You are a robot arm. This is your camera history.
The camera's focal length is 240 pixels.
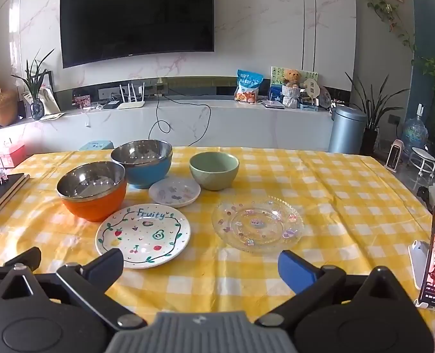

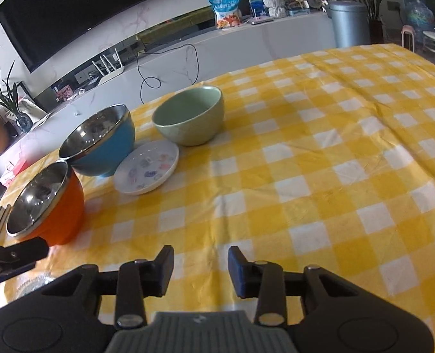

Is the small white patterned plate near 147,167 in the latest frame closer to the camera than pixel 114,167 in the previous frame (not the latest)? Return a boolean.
True
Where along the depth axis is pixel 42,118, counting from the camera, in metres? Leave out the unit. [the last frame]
1.53
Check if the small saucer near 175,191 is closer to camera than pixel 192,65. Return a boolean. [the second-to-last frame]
True
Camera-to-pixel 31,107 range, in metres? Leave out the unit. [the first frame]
1.56
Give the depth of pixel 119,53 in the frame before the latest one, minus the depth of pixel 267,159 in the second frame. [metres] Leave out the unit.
1.26
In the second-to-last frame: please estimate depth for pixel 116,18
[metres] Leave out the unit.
1.38
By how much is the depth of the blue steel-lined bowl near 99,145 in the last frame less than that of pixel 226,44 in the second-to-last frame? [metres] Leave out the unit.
1.33
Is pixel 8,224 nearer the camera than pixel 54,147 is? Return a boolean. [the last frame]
True
